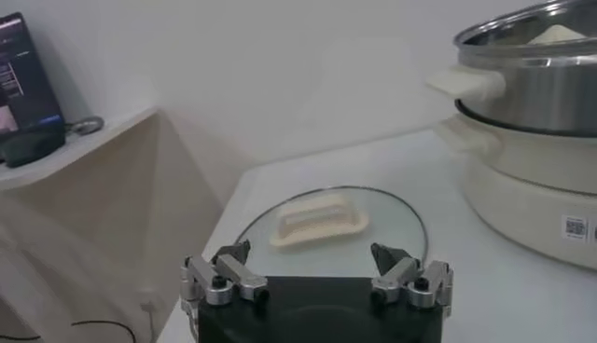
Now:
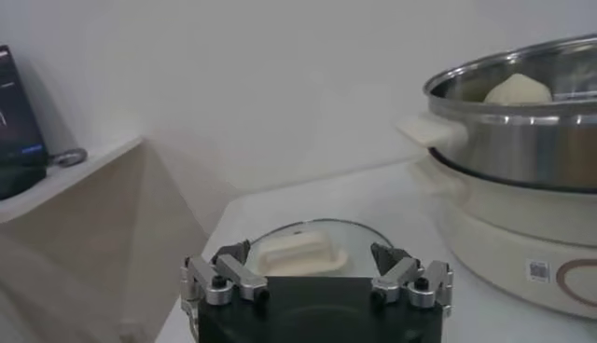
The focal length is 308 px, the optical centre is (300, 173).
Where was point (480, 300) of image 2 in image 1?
[508, 261]
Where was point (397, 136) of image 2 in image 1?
[417, 103]
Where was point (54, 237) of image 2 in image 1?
[74, 208]
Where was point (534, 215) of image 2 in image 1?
[575, 168]
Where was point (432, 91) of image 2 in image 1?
[464, 43]
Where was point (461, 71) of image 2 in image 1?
[494, 25]
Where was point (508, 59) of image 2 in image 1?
[548, 10]
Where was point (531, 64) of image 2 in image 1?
[574, 15]
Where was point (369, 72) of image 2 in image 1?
[390, 35]
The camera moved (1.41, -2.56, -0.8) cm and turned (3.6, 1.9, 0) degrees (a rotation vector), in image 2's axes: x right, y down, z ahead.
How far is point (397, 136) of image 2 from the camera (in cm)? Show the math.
In image 1: (417, 103)
Lens distortion: small
With the camera's turn undone = (417, 103) rotated by (-3.6, -1.9, 0) degrees = (404, 124)
Parallax in y = 124 - 136 = -12 px
Pixels from centre = 124 - 173 = -49 px
Depth = (focal length * move down - pixels from centre * move ahead) / parallax = (308 * (-2.56) - (-49) * (-0.8)) / (-12) = (-788.48 - 39.2) / (-12) = -827.68 / (-12) = 69.0 cm
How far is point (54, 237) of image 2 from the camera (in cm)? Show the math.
In image 1: (74, 208)
Lens distortion: small
With the camera's turn undone = (74, 208) rotated by (-3.6, -1.9, 0) degrees = (56, 229)
Parallax in y = 229 - 237 = -8 px, too small to triangulate
Depth ~ 86.7 cm
